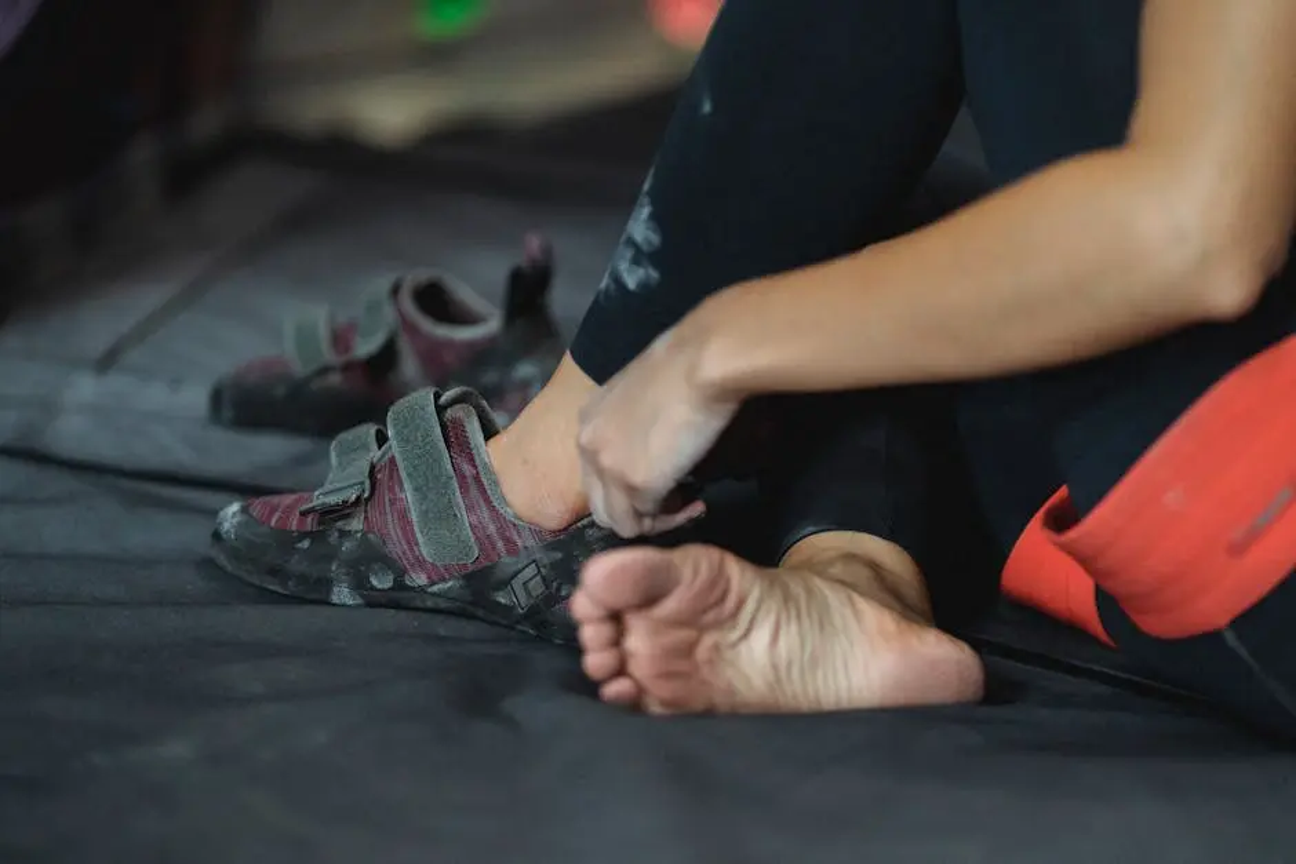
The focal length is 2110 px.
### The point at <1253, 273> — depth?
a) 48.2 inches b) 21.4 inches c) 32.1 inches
c

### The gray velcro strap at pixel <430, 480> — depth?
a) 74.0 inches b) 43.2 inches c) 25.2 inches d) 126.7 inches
b

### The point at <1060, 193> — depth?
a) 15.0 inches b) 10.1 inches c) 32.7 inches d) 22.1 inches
c

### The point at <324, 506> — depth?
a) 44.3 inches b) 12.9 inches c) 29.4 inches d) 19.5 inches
a

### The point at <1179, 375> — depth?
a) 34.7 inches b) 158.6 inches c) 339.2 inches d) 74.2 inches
a

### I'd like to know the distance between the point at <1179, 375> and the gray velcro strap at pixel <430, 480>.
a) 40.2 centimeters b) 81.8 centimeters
a

